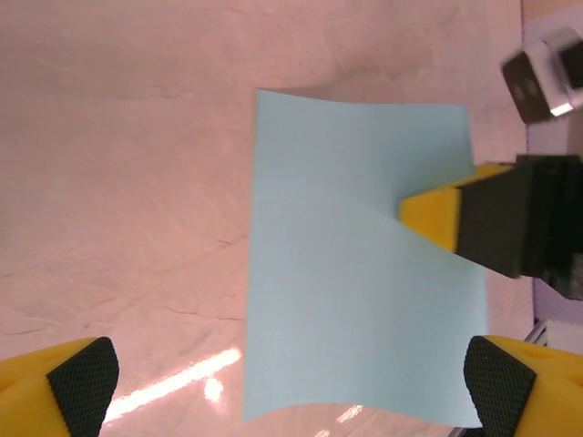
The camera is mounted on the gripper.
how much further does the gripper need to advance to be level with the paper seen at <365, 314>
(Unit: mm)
107
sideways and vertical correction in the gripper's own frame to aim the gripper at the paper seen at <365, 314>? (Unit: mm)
49 right, 79 down
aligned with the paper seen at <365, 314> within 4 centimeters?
No
